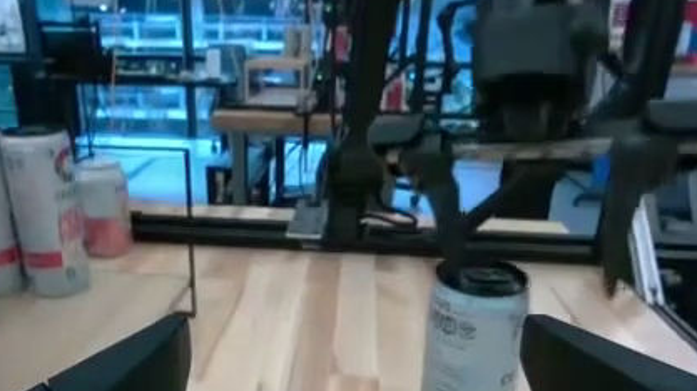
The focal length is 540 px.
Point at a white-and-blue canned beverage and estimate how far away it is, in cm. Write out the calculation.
Position in the image: (478, 301)
Endpoints: (424, 379), (514, 390)
Span in the image = √((514 - 424)² + (390 - 379)²) = 91 px
Real span ≈ 5.2 cm
Distance from the camera = focal length · real span / span in the image = 540 · 5.2 / 91 = 30.9 cm
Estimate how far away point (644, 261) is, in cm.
66.3
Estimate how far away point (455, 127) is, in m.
0.336
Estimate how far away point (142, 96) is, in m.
4.423
